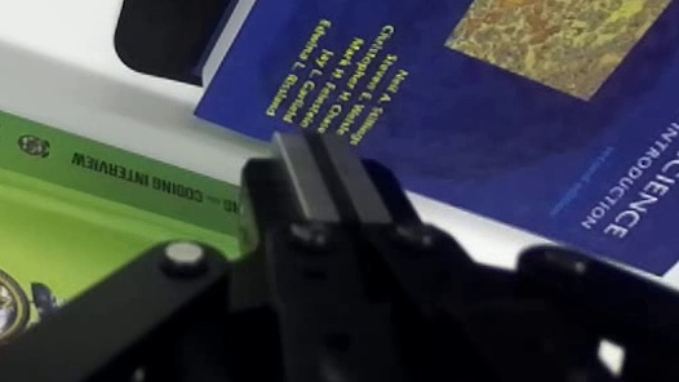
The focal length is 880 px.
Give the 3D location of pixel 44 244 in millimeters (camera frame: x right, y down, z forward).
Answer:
(-140, 27, 410)

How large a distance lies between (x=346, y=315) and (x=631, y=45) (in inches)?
12.87

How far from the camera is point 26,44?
39.2 centimetres

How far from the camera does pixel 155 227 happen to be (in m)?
0.420

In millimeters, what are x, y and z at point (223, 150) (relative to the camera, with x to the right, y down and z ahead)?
(-59, -20, 451)

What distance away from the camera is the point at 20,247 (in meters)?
0.409

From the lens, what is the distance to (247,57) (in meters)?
0.370

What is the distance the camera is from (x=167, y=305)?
0.367 feet

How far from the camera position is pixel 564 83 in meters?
0.408

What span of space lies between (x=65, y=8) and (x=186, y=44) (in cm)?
5.9

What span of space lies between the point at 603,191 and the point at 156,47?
0.219 meters

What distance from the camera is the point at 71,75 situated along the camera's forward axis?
407mm

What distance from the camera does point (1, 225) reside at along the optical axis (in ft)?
1.309

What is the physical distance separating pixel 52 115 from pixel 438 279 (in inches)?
13.24

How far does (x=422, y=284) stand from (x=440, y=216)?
383mm

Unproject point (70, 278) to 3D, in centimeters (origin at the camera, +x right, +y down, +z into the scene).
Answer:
(-13.1, 4.4, 42.5)

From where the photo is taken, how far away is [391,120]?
404 millimetres

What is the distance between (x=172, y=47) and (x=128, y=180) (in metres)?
0.070
